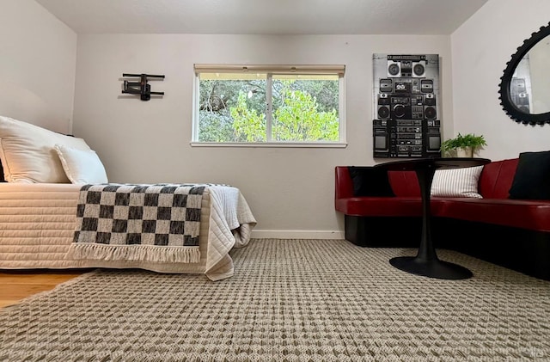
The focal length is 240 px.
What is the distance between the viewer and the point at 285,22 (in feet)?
8.51

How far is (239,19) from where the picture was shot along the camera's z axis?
2.54m

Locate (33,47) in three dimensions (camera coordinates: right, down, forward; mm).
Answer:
(-2304, -1273, 2291)

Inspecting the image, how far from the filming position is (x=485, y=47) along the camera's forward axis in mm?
2420

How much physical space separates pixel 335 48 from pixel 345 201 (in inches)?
71.1

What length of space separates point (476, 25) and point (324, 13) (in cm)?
159

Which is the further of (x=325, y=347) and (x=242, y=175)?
(x=242, y=175)

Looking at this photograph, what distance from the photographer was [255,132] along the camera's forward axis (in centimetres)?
287

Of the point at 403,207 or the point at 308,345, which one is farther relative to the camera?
the point at 403,207

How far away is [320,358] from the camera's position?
70 centimetres

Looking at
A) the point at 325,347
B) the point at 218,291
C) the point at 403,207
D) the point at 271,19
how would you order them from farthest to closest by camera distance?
the point at 271,19
the point at 403,207
the point at 218,291
the point at 325,347

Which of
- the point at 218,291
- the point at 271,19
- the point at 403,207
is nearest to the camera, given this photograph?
the point at 218,291

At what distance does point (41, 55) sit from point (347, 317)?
3461 mm

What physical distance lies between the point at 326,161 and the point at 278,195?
2.21 feet

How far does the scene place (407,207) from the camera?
7.00ft

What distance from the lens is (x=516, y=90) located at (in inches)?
84.0

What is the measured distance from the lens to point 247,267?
1.55 meters

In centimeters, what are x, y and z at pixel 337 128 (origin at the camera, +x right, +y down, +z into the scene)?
(75, -63, 288)

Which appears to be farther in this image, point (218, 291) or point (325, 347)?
point (218, 291)

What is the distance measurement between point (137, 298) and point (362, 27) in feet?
10.4

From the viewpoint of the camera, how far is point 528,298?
3.64 feet

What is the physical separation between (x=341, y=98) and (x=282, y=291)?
242cm

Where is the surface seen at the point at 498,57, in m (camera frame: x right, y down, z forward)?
(2.13, -1.18, 2.29)
